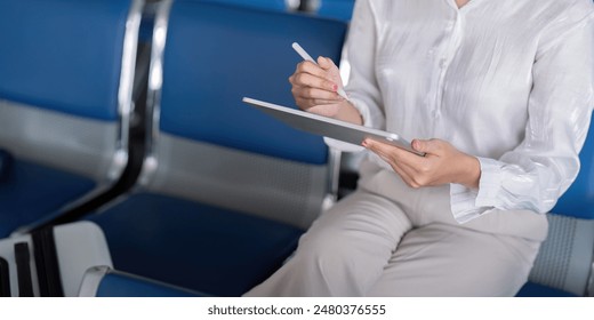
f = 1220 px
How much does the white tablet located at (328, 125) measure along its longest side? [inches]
approximately 9.4 in
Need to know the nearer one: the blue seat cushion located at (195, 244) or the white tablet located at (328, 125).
the white tablet
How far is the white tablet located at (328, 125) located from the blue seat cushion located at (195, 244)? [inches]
approximately 23.8 in
